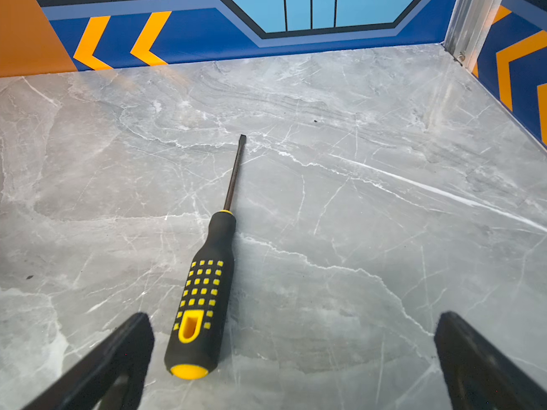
**sideways offset the screwdriver at 195,339 vs gripper**
left by 5.1 cm

**What forward advance puts the fingertips level with the screwdriver at 195,339?**
2.7 cm

**The screwdriver at 195,339: how far above or below the gripper axis, as the wrist camera sees it?**
down by 4.7 cm

